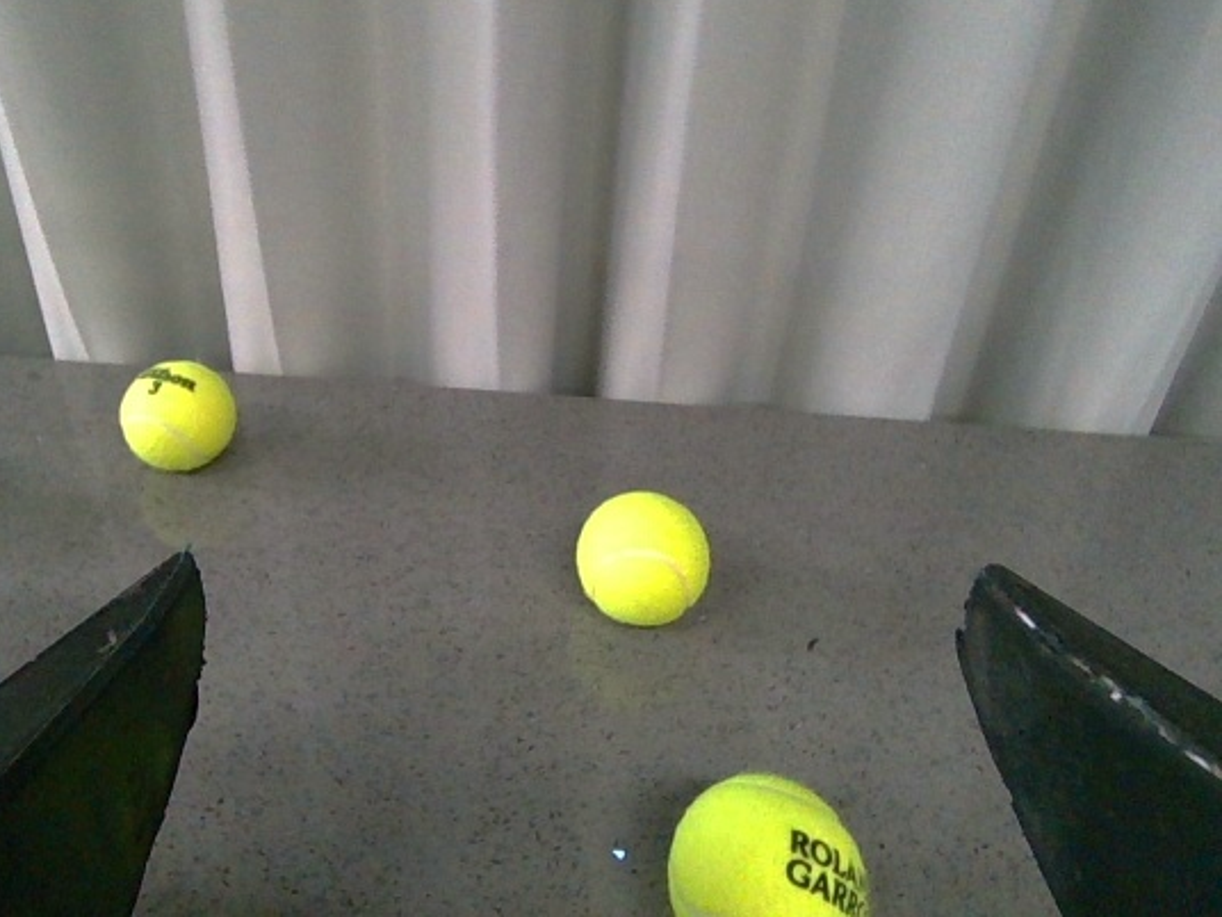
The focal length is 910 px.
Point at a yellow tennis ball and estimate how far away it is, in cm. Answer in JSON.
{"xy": [176, 414], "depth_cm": 55.0}
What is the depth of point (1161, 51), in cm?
53.8
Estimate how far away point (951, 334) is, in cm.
63.6
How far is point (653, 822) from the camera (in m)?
0.375
